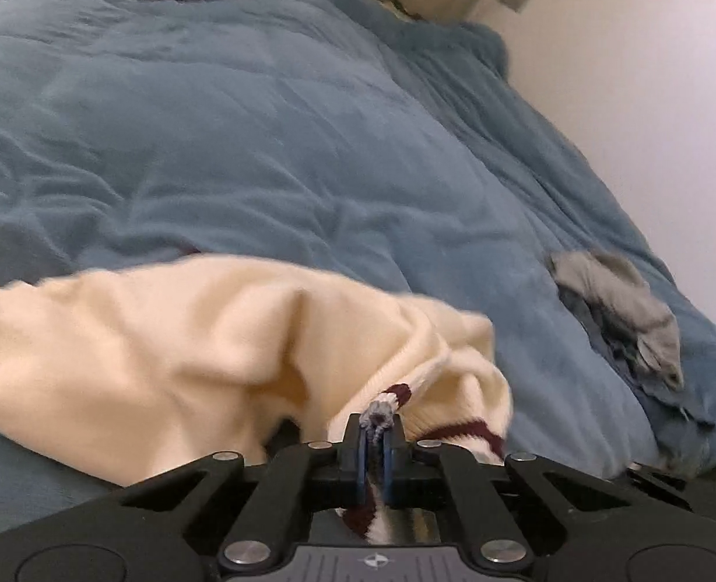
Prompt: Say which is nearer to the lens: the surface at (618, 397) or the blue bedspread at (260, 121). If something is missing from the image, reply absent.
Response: surface at (618, 397)

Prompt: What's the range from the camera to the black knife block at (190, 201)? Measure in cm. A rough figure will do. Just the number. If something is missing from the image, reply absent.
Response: absent

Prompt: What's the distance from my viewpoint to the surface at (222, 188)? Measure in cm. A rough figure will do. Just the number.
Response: 38

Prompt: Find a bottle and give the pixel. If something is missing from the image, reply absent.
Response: absent

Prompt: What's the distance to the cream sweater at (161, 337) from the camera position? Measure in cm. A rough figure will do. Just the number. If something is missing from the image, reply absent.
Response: 18

